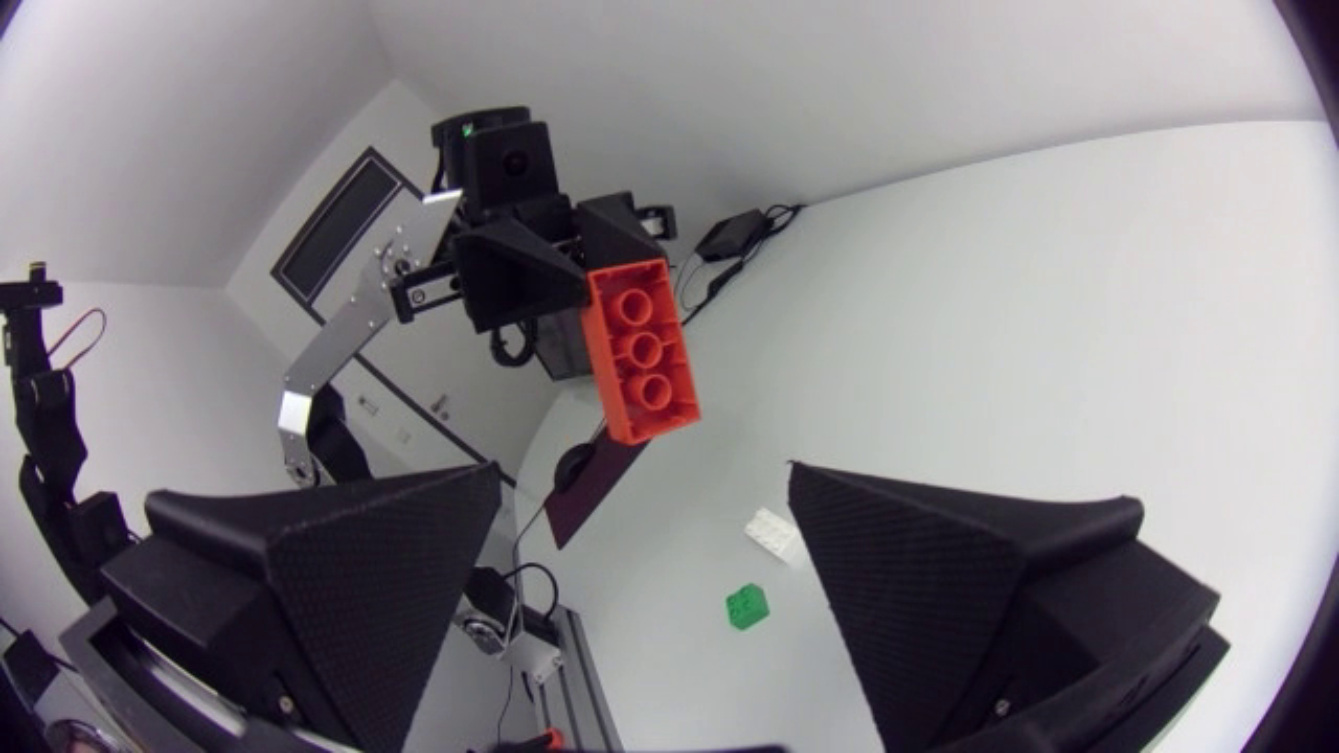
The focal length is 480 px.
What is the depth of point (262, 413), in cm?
168.6
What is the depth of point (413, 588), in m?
0.067
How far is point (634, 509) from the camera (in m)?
0.691
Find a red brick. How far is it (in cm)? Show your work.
Pixel: (643, 350)
Opposite edges: (617, 264), (656, 435)
Apparent span = sqrt((656 - 617)^2 + (435 - 264)^2) = 175 px
Actual span: about 6.5 cm
Distance from the camera = focal length * actual span / apparent span = 480 * 6.5 / 175 = 17.8 cm
